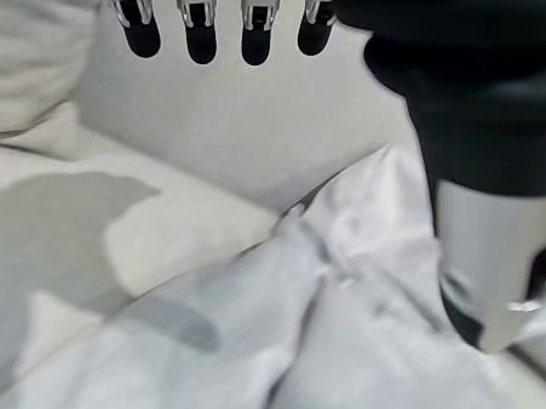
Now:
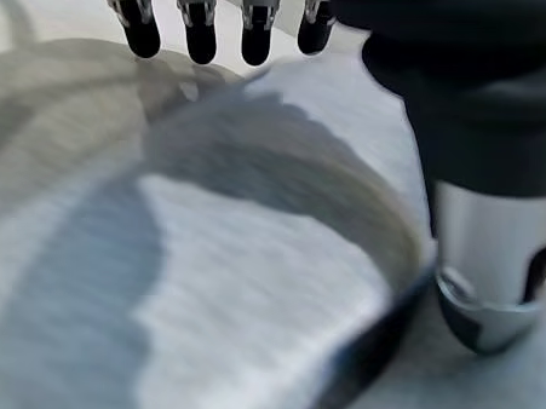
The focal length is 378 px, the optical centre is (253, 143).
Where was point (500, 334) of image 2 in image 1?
on the gripper
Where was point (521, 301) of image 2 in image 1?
on the gripper
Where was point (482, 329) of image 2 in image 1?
on the gripper
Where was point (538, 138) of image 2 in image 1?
on the gripper
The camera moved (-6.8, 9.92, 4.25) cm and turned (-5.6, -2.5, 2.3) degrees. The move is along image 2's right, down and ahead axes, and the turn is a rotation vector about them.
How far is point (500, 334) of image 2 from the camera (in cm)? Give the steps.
Match in image 1: it moves with the camera, so can't triangulate
Estimated depth ~ 7.7 cm
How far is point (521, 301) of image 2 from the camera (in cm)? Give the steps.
Match in image 1: it moves with the camera, so can't triangulate
Estimated depth ~ 7.0 cm
